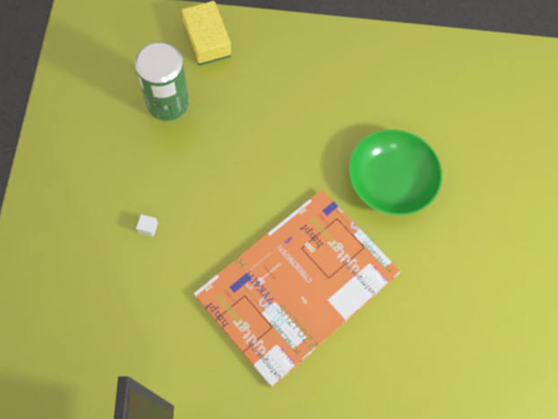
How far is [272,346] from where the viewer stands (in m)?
0.898

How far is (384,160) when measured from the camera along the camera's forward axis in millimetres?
1014

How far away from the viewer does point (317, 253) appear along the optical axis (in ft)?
3.106

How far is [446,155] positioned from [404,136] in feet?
0.253

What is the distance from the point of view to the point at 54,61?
1053mm

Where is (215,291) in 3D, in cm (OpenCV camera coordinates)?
(-8.9, 11.4, 92.1)

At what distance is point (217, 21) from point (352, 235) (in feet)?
1.328

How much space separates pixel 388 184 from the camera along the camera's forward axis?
3.281 ft

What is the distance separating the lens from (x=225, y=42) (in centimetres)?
103.5

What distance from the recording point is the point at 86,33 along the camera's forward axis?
107.5 centimetres

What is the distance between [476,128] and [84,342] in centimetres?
67.5

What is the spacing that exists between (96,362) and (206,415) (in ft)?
0.546

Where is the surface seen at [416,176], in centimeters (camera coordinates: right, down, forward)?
(21.1, -5.1, 100.6)

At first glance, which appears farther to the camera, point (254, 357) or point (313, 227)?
point (313, 227)

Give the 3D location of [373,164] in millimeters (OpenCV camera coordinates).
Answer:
(145, -69, 1010)

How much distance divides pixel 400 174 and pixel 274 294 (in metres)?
0.273

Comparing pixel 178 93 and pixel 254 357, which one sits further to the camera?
pixel 178 93

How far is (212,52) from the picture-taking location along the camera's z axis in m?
1.039

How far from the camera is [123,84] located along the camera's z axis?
1.045 meters

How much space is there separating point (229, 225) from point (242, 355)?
0.191 m
